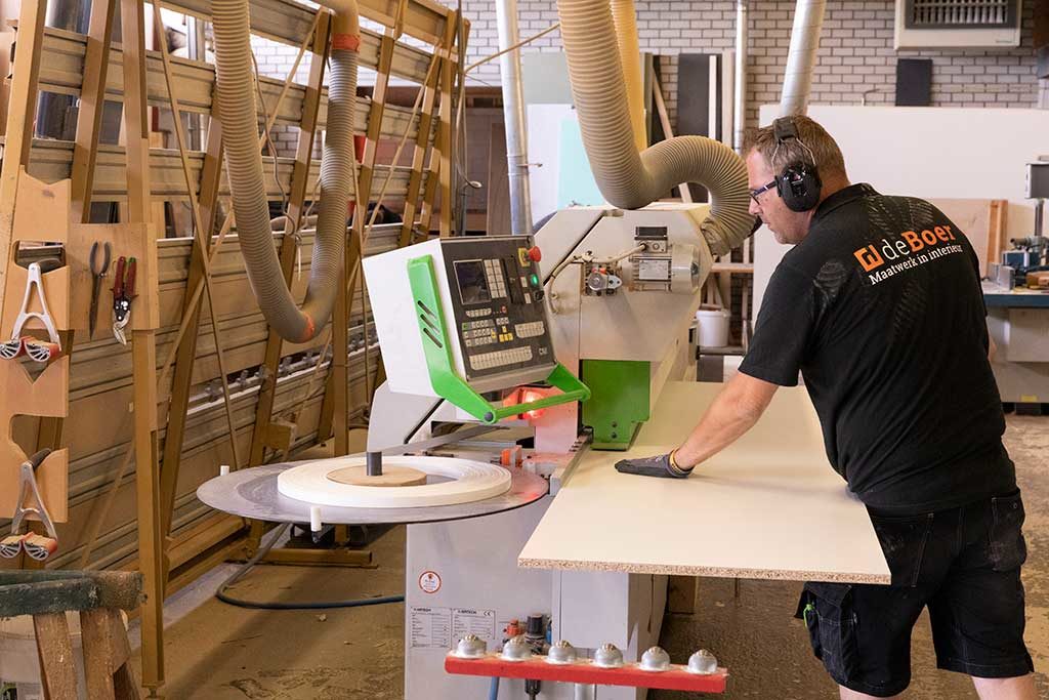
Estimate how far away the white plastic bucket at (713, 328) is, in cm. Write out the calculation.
Opposite edges: (713, 307), (713, 349)
True size parallel to the image plane ≈ 33.3 cm
Apparent size = 349 - 307 = 42 px
Focal length ≈ 1160 px
Depth = focal length × true size / apparent size = 1160 × 33.3 / 42 = 919.7 cm
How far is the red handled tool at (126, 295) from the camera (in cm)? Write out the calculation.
Opposite edges: (126, 256), (121, 344)
True size parallel to the image plane ≈ 20.3 cm
Apparent size = √((126 - 121)² + (344 - 256)²) = 88 px
Depth = focal length × true size / apparent size = 1160 × 20.3 / 88 = 267.6 cm
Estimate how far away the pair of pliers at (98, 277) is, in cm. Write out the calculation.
Opposite edges: (95, 241), (94, 334)
True size parallel to the image plane ≈ 21.1 cm
Apparent size = √((95 - 94)² + (334 - 241)²) = 93 px
Depth = focal length × true size / apparent size = 1160 × 21.1 / 93 = 263.2 cm
